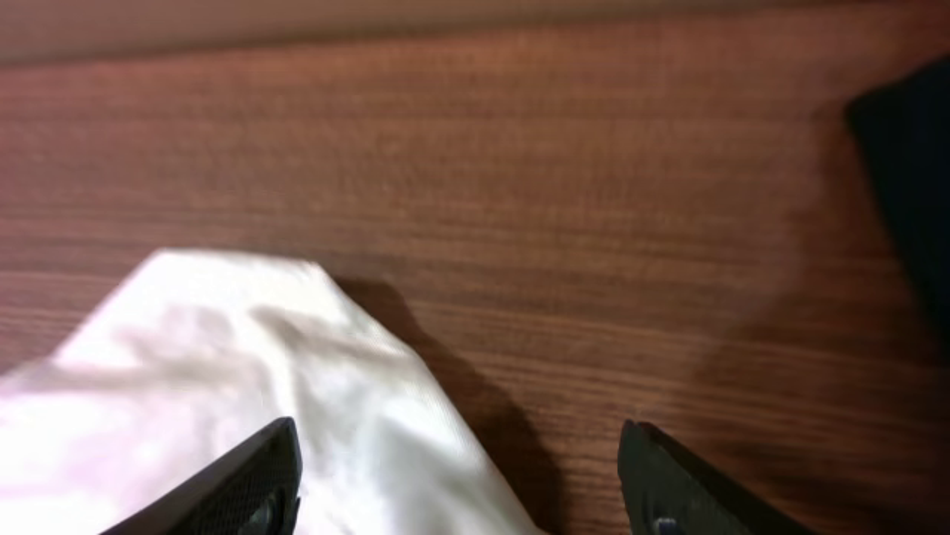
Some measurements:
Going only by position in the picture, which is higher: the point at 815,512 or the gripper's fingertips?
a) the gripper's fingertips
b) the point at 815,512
a)

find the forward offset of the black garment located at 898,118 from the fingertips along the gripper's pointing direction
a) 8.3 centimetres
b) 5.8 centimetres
b)

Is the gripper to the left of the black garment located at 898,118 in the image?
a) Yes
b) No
a)

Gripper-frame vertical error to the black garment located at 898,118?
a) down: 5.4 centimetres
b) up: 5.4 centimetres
b)

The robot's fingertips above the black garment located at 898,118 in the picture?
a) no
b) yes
a)

